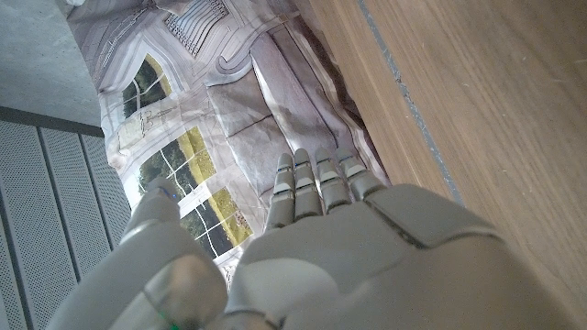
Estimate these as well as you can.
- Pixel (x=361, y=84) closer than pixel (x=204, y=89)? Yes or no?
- Yes.
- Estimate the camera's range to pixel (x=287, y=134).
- ~0.577 metres.
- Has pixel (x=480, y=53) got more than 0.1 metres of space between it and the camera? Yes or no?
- Yes.
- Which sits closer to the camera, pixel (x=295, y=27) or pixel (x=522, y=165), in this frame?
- Pixel (x=522, y=165).
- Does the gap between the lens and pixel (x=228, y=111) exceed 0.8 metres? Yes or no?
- No.
